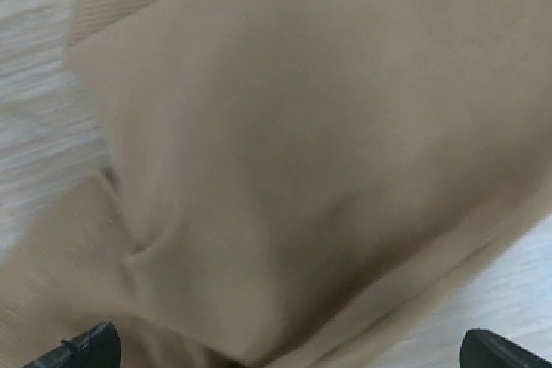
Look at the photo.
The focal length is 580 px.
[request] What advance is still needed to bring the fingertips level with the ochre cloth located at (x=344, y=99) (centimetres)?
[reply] 7.3 centimetres
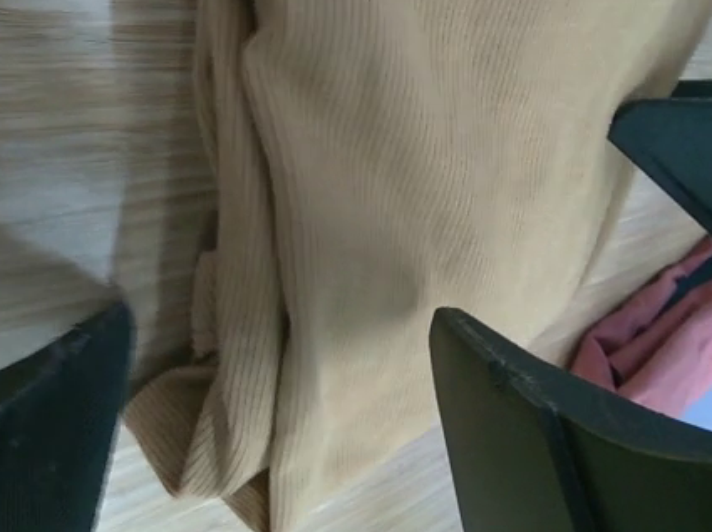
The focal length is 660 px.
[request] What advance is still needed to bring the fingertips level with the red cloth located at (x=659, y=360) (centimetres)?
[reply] 9.2 centimetres
